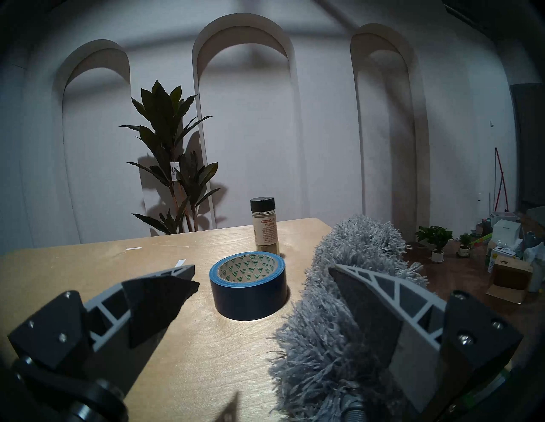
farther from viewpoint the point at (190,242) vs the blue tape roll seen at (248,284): the point at (190,242)
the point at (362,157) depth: 6 ft
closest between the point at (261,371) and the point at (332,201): the point at (261,371)
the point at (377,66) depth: 6 ft
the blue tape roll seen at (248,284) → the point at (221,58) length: 6 ft
